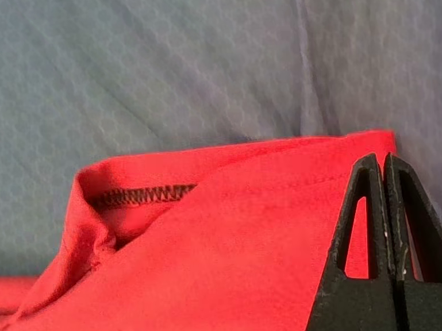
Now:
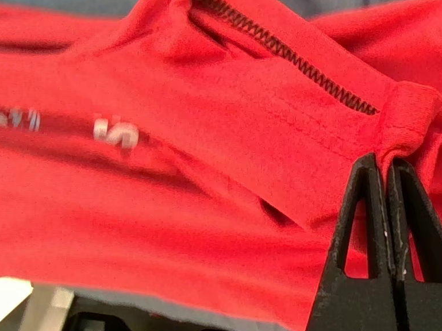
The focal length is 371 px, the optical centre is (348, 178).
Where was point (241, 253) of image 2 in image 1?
out of view
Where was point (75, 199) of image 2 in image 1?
out of view
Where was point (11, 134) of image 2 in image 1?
out of view
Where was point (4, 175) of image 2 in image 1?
out of view
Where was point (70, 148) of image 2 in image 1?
out of view
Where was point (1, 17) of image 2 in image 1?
out of view
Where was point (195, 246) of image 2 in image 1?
out of view
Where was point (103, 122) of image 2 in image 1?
out of view
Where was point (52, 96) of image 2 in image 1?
out of view
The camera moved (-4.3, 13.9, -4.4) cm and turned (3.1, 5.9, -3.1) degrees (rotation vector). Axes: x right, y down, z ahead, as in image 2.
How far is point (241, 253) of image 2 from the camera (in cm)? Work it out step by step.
Match in image 1: out of view, so can't triangulate
Depth by eye ~ 17.9 cm
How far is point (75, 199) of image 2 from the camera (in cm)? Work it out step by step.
Match in image 1: out of view, so can't triangulate
Depth by eye ~ 18.6 cm
